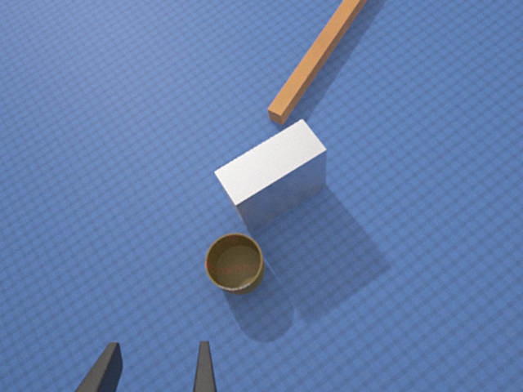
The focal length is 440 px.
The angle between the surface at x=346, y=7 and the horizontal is 0°.
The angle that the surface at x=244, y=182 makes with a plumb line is 90°.
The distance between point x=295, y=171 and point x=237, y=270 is 4.0 inches.
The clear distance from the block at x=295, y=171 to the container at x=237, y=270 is 0.4 inches.
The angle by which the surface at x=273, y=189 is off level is 90°.
